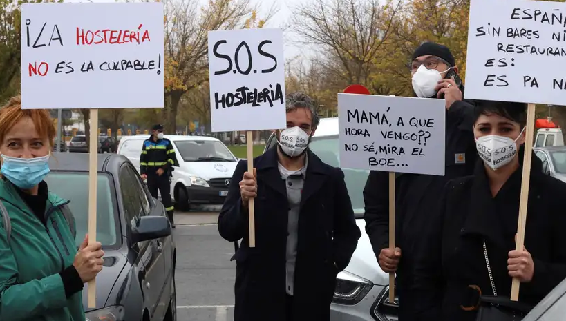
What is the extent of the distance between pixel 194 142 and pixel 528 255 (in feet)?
54.1

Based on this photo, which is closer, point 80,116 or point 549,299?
point 549,299

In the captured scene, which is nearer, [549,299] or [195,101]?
[549,299]

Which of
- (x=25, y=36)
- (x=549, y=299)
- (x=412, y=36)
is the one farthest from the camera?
(x=412, y=36)

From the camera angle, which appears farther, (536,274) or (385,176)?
(385,176)

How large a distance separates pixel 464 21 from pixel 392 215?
23.4m

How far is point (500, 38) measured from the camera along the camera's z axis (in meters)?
3.14

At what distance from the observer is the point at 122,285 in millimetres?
4366

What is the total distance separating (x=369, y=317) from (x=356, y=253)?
51 cm

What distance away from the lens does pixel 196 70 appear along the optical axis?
121 feet

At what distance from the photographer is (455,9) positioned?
81.9ft

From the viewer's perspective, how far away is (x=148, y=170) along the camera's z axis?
47.9ft

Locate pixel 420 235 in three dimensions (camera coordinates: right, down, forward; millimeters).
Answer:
(630, 342, 3344)

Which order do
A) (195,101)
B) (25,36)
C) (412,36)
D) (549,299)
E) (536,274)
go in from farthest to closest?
(195,101), (412,36), (25,36), (536,274), (549,299)

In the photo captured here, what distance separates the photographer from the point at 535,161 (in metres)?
3.00

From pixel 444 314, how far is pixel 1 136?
195 cm

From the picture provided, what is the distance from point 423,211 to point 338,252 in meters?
0.57

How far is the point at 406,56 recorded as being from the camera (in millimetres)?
31688

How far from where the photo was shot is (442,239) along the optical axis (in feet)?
10.1

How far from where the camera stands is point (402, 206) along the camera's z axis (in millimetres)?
3587

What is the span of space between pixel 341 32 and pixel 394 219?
32.4 meters

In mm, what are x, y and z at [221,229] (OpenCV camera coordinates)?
(-314, 353, 3763)

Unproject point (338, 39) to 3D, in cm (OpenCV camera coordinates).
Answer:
(268, -586, 3546)
